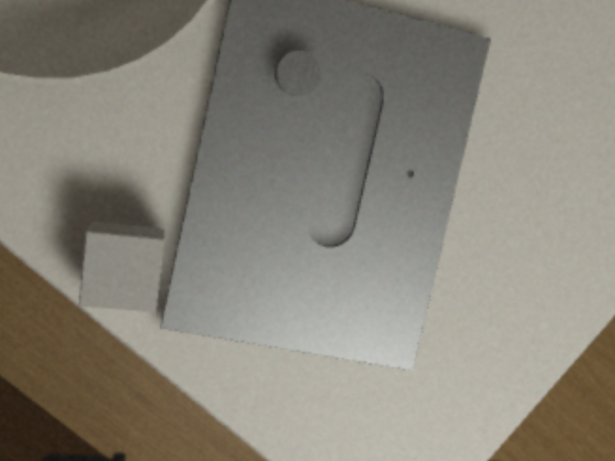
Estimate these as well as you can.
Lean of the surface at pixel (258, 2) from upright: 90°
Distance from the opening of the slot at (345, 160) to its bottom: 0.005 m
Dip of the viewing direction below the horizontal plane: 77°
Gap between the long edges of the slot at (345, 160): 0.031 m
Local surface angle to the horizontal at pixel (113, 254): 0°
